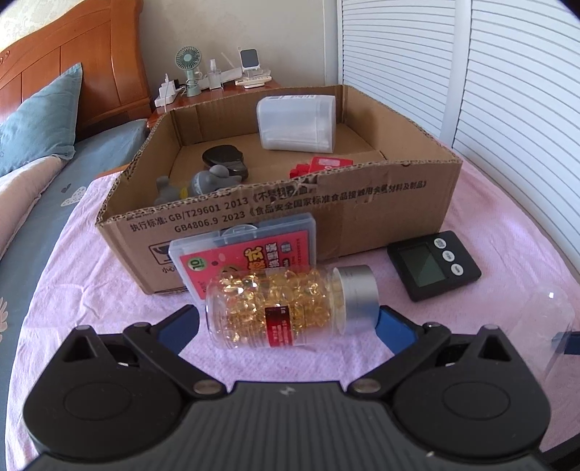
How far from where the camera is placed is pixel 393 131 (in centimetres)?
24.2

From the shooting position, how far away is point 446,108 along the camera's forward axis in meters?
0.494

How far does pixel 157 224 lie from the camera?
143 mm

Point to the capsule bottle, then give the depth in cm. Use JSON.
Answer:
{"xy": [286, 304], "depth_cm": 12.7}

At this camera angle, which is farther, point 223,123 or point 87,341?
point 223,123

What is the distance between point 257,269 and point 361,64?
1.060 metres

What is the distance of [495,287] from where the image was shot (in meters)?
0.168

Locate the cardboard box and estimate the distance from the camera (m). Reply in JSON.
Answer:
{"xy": [362, 213], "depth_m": 0.170}

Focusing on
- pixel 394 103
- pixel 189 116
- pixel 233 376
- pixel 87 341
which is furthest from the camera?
pixel 394 103

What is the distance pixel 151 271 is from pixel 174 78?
1.117m

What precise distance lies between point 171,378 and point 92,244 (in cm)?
25.7

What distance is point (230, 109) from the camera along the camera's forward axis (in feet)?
1.072

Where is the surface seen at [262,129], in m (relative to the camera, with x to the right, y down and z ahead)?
(-0.026, -0.128, 0.282)

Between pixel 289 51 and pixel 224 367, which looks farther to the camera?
pixel 289 51

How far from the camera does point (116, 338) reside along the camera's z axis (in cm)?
8.1

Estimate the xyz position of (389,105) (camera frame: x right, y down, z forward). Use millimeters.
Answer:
(355, -476, 792)

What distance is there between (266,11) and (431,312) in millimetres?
1269

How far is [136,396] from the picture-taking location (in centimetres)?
5.0

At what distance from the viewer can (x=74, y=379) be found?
0.160 feet
